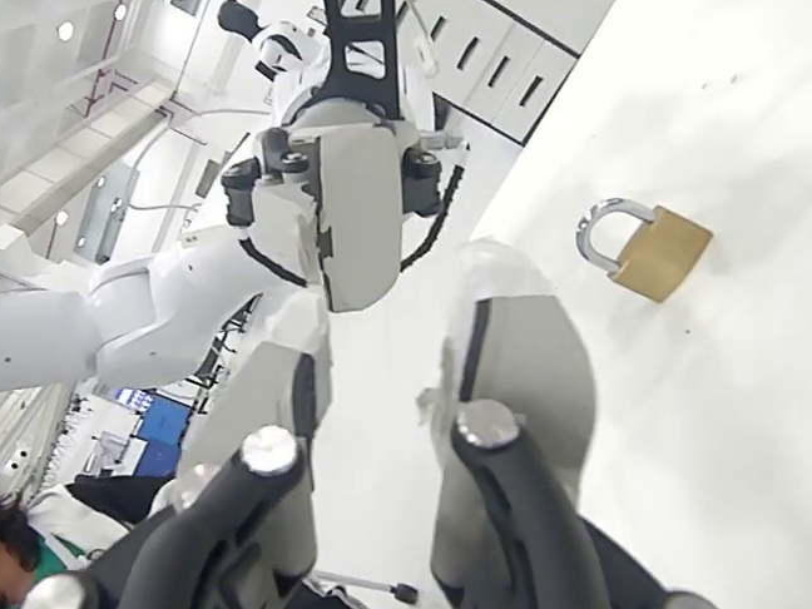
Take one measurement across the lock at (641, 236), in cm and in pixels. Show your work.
Real size ≈ 4.5 cm
Edges: (617, 284), (658, 205)
Apparent size = √((658 - 617)² + (284 - 205)²) = 89 px
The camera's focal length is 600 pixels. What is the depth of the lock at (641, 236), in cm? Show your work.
Depth = focal length · real size / apparent size = 600 · 4.5 / 89 = 30.3 cm
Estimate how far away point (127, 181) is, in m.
6.066
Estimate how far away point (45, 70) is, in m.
5.508
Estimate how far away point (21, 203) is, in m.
5.570
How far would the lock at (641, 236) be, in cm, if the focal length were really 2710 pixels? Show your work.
Depth = focal length · real size / apparent size = 2710 · 4.5 / 89 = 137.0 cm
